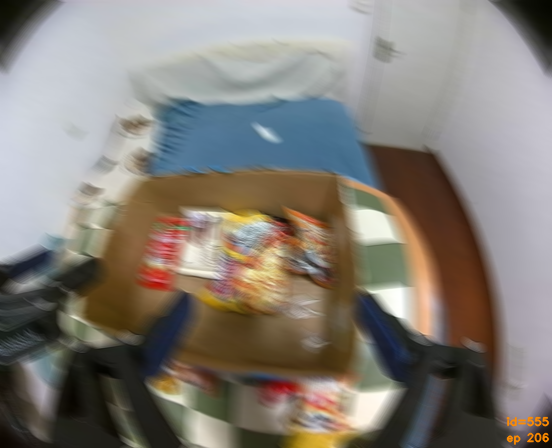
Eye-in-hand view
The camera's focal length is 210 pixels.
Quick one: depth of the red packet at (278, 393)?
7.9 inches.
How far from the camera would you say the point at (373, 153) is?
60.6 inches.
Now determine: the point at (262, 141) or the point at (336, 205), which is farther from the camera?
The point at (262, 141).
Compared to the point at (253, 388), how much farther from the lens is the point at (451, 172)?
43.2 inches.
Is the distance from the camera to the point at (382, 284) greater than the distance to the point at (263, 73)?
No.
